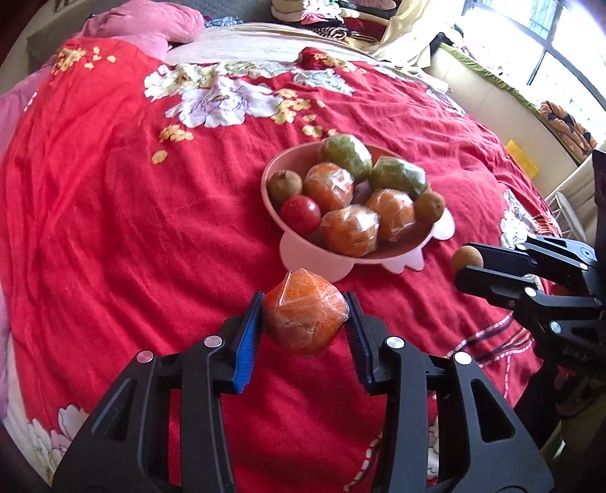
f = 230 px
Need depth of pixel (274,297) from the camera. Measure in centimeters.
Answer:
9.8 cm
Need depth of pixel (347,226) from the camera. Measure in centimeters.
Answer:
14.9 cm
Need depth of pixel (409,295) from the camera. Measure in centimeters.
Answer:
15.5 cm
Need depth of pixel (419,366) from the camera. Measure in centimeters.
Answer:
6.2 cm
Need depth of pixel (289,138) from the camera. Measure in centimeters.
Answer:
22.3 cm
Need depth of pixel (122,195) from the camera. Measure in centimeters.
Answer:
15.2 cm
